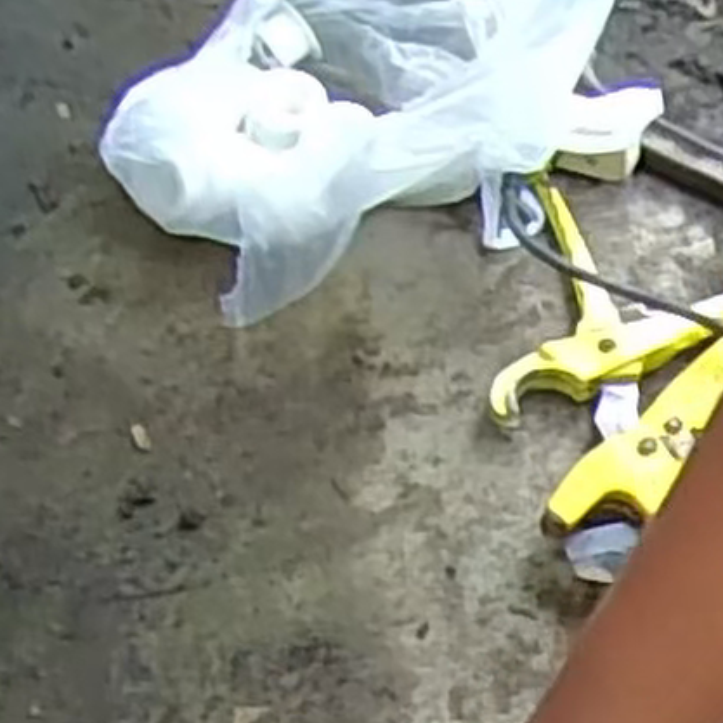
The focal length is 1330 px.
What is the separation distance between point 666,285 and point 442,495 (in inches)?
7.21

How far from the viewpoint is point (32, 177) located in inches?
31.97

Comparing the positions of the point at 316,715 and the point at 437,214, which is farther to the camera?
the point at 437,214

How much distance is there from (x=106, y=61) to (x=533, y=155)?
30.2cm

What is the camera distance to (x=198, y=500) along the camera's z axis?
0.678 metres

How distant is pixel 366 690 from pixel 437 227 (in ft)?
0.933

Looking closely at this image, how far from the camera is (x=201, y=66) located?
77.1 cm

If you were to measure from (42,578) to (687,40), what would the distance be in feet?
1.702

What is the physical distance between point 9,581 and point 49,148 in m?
0.289

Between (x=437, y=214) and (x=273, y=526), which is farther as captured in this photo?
(x=437, y=214)

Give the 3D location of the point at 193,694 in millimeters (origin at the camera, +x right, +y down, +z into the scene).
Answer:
(-78, 155, 615)

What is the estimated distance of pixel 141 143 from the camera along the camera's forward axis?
742mm

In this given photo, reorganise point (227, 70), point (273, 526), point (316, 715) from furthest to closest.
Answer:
point (227, 70)
point (273, 526)
point (316, 715)

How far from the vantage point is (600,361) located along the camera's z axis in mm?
687

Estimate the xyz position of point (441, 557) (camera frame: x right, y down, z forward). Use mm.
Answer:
(39, 97, 648)

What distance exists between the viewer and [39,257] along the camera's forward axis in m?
0.781

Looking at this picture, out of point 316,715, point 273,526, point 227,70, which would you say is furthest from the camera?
point 227,70

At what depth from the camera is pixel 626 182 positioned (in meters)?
0.777

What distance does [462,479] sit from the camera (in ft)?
2.210

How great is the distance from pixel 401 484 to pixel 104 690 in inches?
6.92

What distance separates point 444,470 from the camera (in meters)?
0.678

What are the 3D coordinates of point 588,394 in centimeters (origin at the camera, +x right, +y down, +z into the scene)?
(11.9, 1.7, 68.7)
